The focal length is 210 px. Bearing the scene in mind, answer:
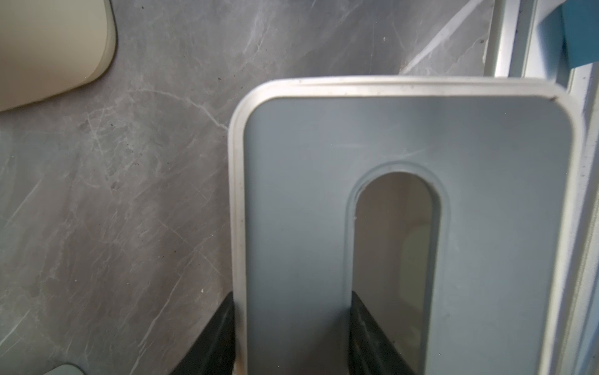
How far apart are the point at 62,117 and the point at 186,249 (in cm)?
14.3

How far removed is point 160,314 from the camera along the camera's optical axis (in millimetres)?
187

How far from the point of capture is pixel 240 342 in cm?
8.2

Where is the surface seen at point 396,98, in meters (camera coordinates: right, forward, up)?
(0.037, 0.075, 0.029)

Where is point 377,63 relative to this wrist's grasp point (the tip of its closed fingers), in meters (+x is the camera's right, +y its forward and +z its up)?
(0.059, 0.051, 0.129)

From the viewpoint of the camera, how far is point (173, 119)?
6.47 inches

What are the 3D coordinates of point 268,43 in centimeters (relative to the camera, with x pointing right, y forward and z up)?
(-1.8, 15.2, 9.5)

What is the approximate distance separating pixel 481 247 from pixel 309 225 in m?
0.066

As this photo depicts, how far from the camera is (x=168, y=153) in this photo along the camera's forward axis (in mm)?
168

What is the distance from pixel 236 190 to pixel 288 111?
0.033 m

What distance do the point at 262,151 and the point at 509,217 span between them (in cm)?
9.5

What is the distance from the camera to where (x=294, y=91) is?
7.5 centimetres

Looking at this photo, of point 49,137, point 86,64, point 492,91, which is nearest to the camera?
point 492,91

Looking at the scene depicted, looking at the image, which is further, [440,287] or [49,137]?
[49,137]

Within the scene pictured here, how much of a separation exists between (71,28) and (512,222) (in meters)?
0.236

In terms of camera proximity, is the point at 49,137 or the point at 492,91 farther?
the point at 49,137

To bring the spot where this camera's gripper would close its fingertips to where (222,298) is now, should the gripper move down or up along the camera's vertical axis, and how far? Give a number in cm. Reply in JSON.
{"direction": "down", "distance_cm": 4.1}

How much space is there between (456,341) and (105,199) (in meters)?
0.248

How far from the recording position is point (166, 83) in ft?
0.530

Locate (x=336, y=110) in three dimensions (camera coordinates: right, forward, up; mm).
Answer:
(16, 75, 25)

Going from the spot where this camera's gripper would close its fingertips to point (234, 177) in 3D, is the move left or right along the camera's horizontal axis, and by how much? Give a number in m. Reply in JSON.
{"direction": "left", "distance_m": 0.022}

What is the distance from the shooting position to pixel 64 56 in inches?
5.06

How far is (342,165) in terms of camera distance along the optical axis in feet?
0.251

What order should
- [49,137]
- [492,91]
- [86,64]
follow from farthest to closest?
[49,137] → [86,64] → [492,91]

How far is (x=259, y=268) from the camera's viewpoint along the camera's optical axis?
0.080m

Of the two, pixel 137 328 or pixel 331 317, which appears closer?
pixel 331 317

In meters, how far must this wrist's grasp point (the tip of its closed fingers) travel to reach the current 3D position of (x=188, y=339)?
0.154
